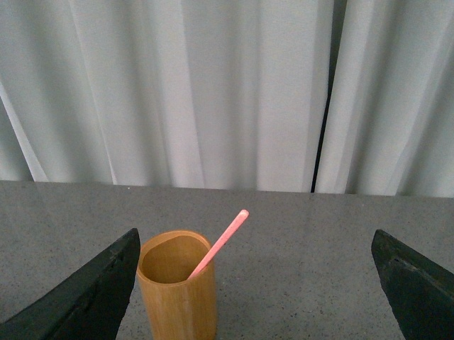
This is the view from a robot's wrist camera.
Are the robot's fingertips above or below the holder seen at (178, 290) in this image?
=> Above
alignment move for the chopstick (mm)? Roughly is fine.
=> 14 millimetres left, 113 millimetres down
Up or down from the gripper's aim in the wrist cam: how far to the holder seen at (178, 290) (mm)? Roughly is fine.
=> 159 millimetres down
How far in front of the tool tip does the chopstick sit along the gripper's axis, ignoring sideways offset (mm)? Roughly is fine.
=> 114 millimetres
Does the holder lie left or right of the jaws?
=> Left
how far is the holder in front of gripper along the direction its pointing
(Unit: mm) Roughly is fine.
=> 99 millimetres
